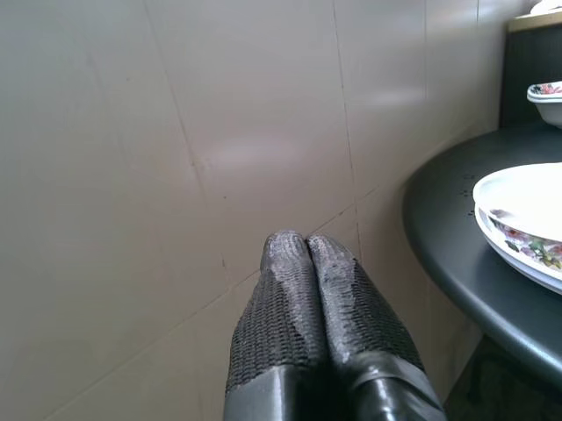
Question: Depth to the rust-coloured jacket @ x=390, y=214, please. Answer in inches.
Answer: rust-coloured jacket not found

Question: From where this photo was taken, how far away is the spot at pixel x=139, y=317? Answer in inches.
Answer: 10.0

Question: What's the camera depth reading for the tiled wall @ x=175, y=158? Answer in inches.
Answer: 9.9

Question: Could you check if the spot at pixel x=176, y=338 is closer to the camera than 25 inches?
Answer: yes

